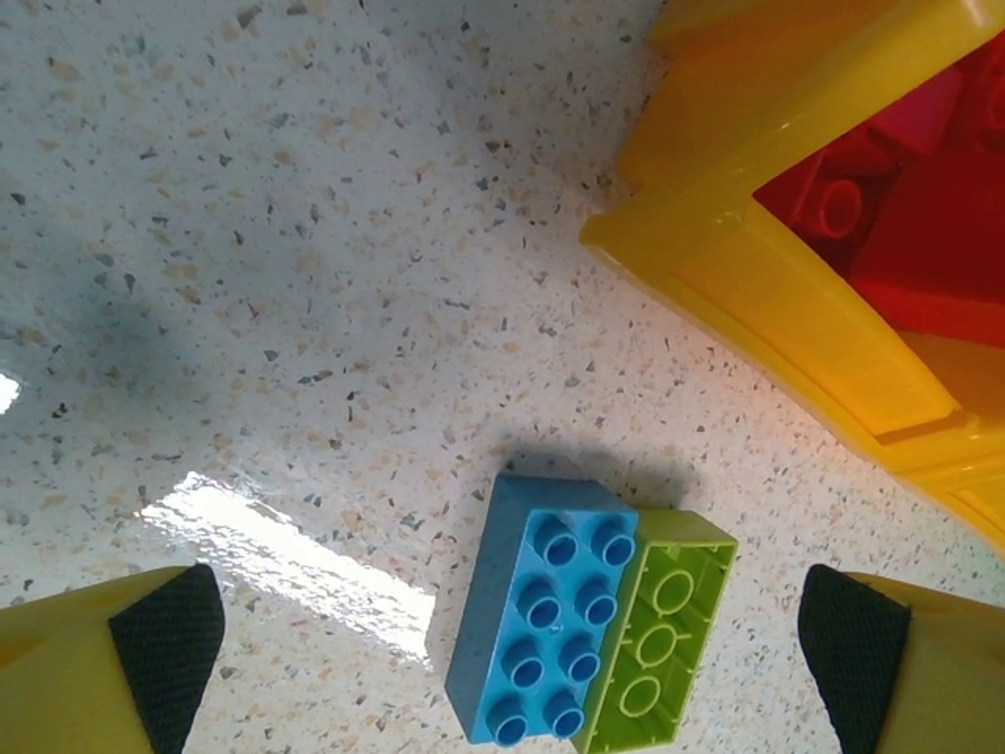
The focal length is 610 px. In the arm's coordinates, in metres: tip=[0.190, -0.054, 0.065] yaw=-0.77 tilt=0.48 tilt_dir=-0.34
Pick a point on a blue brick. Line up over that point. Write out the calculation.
Blue brick: pixel (542, 629)
Going straight down, the gripper lands at: (407, 463)
Gap right in the image ~ 0.023 m
Gap up in the image ~ -0.036 m
Image right, in the arm's axes = (cos(yaw), sin(yaw)) = (cos(-0.77), sin(-0.77)) = (0.718, -0.696)
Image up, in the arm's axes = (-sin(yaw), cos(yaw)) = (0.696, 0.718)
Move = gap right * image right + gap up * image up = 0.023 * (0.718, -0.696) + (-0.036) * (0.696, 0.718) = (-0.009, -0.042) m
Target = tip + move = (0.190, -0.054) + (-0.009, -0.042) = (0.181, -0.096) m
Length of the move = sqrt((-0.009)**2 + (-0.042)**2) = 0.043 m
Lined up before the move (within 0.02 m)? 0.043 >= 0.02, so no
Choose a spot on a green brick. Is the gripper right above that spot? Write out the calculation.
Green brick: pixel (660, 652)
Going straight down, the gripper lands at: (407, 463)
Gap right in the image ~ 0.061 m
Gap up in the image ~ -0.059 m
Image right, in the arm's axes = (cos(yaw), sin(yaw)) = (cos(-0.77), sin(-0.77)) = (0.718, -0.696)
Image up, in the arm's axes = (-sin(yaw), cos(yaw)) = (0.696, 0.718)
Move = gap right * image right + gap up * image up = 0.061 * (0.718, -0.696) + (-0.059) * (0.696, 0.718) = (0.003, -0.085) m
Target = tip + move = (0.190, -0.054) + (0.003, -0.085) = (0.193, -0.139) m
Length of the move = sqrt(0.003**2 + (-0.085)**2) = 0.085 m
Lined up (within 0.02 m)? 0.085 >= 0.02, so no
